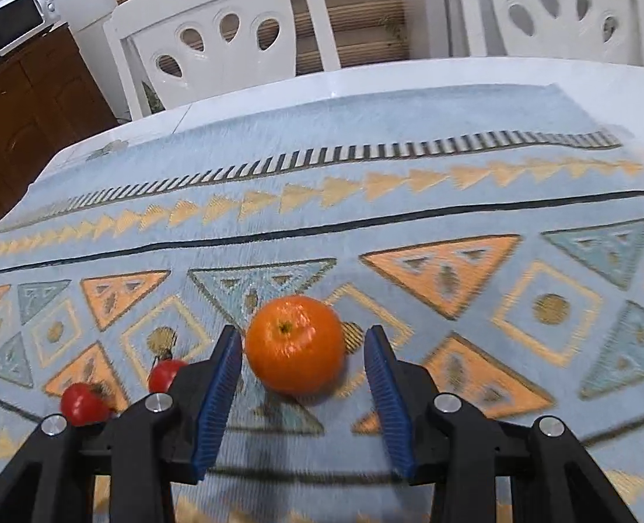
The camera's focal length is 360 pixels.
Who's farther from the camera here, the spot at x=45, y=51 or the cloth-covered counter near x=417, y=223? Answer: spot at x=45, y=51
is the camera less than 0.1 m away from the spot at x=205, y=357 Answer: Nope
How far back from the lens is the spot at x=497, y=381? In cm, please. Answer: 13
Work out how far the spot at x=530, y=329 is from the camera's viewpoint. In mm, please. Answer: 141
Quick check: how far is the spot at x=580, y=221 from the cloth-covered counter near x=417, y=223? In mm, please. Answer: 98
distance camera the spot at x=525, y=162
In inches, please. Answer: 8
